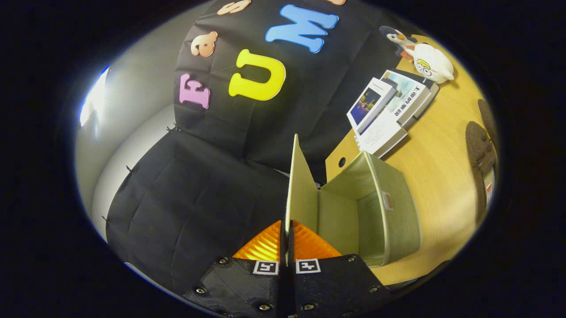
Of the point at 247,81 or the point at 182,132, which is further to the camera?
the point at 182,132

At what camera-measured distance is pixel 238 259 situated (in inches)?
2.61

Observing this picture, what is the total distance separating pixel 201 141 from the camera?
3.345ft

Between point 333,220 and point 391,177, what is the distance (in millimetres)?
200

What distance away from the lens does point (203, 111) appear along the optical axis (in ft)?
2.806

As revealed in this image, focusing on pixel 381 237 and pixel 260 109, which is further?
pixel 260 109

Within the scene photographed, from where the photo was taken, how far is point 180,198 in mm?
683

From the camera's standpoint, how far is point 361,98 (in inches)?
18.82

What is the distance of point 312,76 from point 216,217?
1015 mm

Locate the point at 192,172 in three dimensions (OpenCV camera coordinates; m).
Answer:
(-0.642, 0.057, 0.831)

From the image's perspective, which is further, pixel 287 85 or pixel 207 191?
pixel 207 191

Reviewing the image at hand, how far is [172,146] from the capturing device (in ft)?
2.877

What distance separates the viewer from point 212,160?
95.4 cm

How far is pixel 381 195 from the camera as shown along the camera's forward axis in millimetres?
191

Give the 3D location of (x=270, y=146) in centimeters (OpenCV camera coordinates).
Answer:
(-11.3, -14.1, 98.9)

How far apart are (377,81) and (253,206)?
0.985 meters

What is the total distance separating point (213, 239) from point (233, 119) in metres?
0.848

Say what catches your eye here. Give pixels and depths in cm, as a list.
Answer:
- pale green fabric storage box (376,207): 34.6 cm
